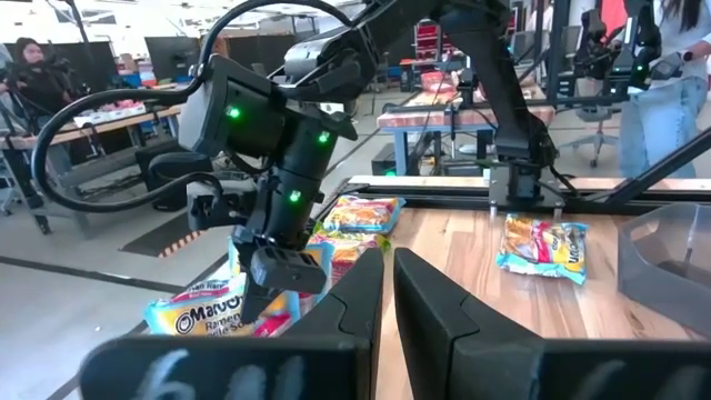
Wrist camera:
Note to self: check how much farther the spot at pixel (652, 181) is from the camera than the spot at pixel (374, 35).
22.9 cm.
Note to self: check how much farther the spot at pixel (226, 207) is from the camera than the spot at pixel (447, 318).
24.0 cm.
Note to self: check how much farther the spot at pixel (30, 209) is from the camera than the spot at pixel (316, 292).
281.5 cm.
